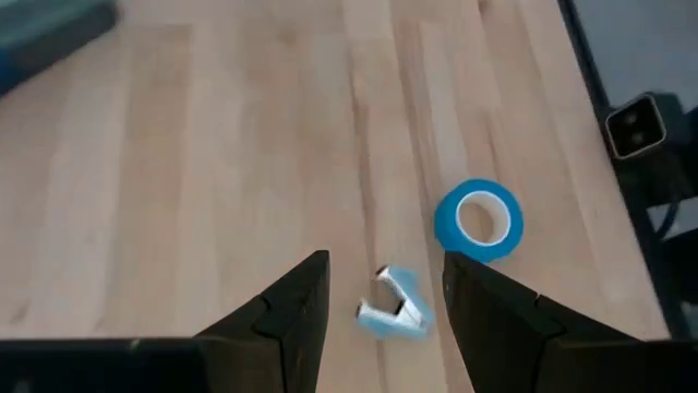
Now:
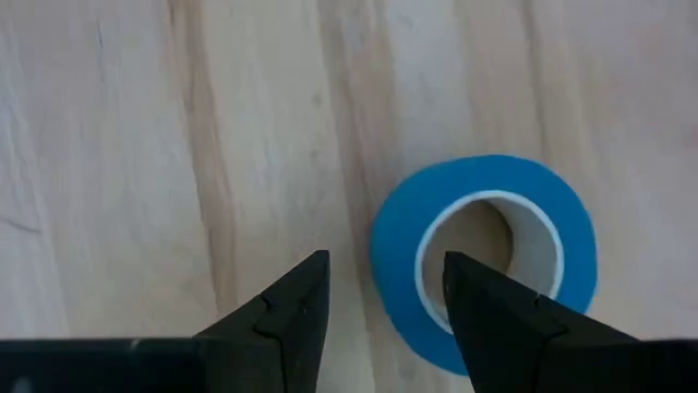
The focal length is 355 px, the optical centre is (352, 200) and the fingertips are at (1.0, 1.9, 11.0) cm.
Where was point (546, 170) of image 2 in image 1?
[498, 184]
